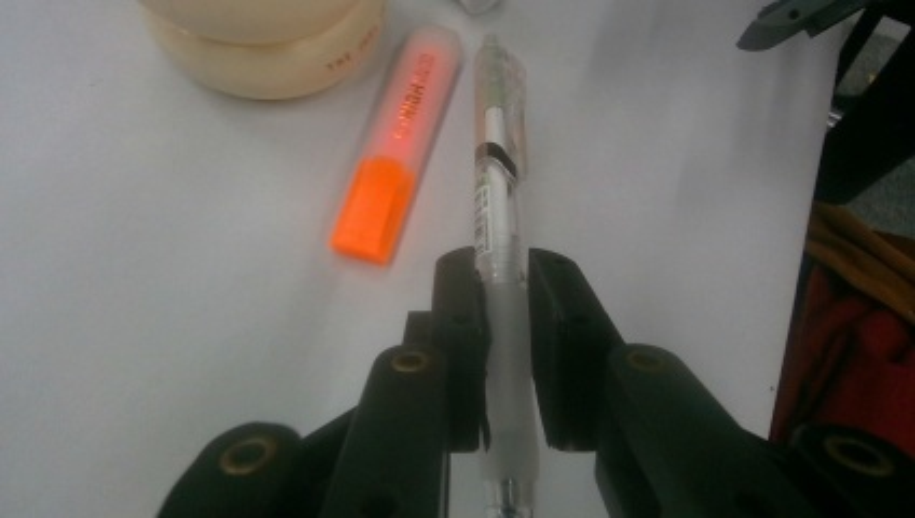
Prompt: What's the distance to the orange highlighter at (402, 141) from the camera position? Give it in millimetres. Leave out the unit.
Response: 196

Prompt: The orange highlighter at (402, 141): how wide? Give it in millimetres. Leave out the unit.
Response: 25

